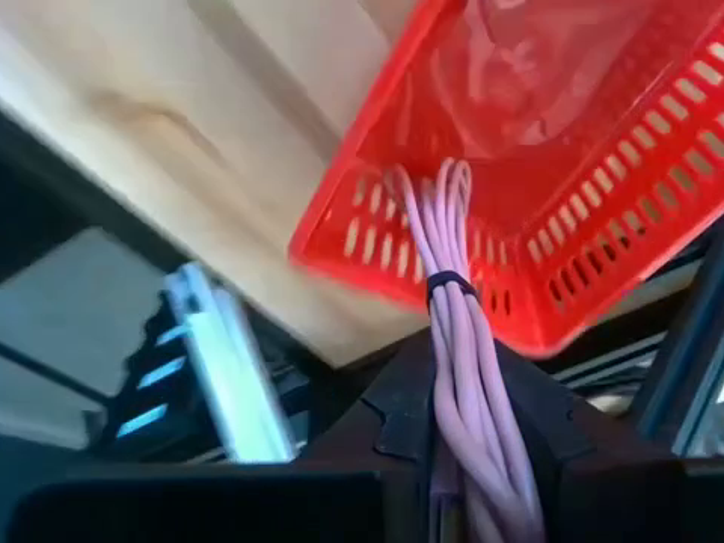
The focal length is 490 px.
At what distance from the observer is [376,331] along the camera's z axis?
28.7cm

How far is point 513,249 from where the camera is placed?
22.5 centimetres

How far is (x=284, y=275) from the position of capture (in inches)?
10.24

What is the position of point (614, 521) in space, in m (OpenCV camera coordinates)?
(0.024, 0.024, 0.043)

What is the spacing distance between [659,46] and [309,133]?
13.6 cm

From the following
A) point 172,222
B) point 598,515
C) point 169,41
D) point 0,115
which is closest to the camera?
point 598,515

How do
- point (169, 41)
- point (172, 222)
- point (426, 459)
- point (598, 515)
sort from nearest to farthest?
point (598, 515) < point (426, 459) < point (169, 41) < point (172, 222)

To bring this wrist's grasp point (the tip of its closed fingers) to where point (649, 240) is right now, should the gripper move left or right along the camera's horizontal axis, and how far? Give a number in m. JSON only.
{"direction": "right", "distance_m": 0.080}

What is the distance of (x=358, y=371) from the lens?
30.4 centimetres

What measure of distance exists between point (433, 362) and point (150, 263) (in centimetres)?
20.4

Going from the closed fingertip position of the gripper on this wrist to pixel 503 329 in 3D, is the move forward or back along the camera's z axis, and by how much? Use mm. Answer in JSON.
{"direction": "forward", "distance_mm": 92}

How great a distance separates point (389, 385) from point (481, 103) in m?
0.142

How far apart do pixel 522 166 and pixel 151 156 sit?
15.9 centimetres

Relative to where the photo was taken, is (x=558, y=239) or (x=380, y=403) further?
(x=558, y=239)

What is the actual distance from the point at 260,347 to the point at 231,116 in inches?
5.13

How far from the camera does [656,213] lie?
0.165m

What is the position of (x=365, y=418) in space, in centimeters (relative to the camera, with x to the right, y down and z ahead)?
(0.1, 2.1, 6.9)

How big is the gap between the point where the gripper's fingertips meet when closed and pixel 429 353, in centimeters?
1.9

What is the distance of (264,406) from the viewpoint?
0.802ft

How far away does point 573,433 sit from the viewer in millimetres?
61

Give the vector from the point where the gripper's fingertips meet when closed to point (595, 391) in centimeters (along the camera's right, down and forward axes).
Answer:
(10.6, 4.7, 14.9)

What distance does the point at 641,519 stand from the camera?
39mm

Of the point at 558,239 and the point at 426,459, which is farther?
the point at 558,239

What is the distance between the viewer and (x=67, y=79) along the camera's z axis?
19.7 centimetres

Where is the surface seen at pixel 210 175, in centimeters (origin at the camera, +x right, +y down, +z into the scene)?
(-6.6, -4.2, 22.2)

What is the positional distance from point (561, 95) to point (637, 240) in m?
0.063

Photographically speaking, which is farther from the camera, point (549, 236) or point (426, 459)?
point (549, 236)
